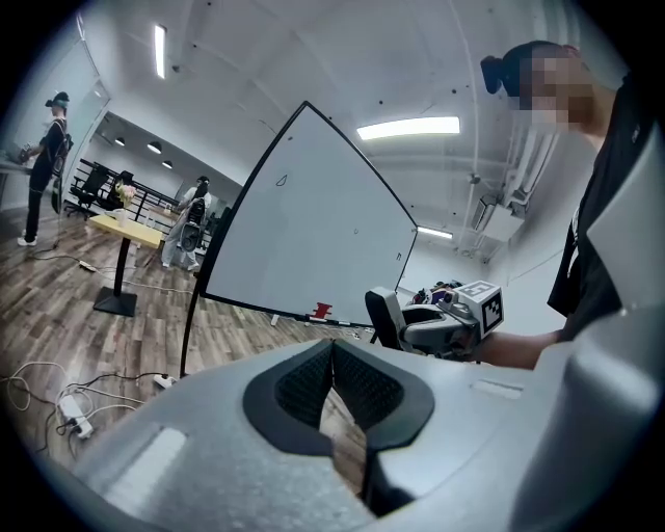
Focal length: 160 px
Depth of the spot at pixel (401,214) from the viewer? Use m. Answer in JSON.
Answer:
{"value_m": 1.146}
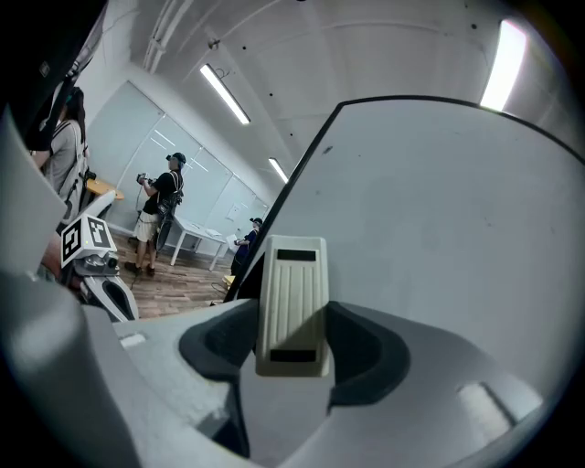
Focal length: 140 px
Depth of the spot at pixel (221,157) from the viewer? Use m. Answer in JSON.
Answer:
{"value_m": 3.462}
